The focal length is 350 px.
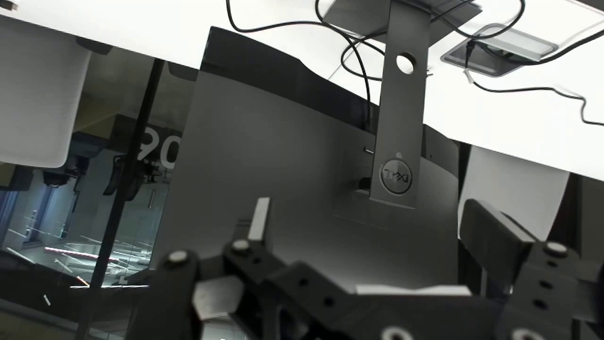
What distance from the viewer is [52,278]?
13.548ft

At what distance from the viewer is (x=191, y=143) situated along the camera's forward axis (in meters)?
0.479

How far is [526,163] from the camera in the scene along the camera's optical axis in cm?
132.3

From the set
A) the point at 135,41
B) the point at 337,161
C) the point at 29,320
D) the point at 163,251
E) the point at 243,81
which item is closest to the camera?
the point at 163,251

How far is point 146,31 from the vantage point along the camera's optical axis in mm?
910

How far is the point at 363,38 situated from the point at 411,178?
0.373 m

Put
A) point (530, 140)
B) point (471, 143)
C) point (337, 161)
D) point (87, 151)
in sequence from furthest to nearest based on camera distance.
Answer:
point (87, 151) > point (471, 143) > point (530, 140) > point (337, 161)

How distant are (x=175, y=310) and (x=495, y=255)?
0.117 metres

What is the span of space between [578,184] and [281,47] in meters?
1.409

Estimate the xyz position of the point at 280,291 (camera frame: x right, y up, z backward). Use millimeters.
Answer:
(-6, -31, -89)

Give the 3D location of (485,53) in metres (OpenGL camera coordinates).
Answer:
(0.379, 0.244, -0.719)

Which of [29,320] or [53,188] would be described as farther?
[53,188]

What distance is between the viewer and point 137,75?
146.60 inches

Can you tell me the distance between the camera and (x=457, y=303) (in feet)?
0.307

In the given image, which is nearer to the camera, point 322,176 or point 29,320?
point 322,176

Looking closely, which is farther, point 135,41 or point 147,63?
point 147,63

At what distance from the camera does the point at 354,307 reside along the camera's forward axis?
0.273 ft

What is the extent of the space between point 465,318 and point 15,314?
17.500 ft

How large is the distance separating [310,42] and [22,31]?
1.098 meters

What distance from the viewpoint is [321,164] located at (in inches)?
22.67

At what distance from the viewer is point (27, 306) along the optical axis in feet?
13.137

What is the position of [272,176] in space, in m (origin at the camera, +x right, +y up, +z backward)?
(-0.046, -0.009, -0.526)

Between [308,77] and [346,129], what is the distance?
113 mm
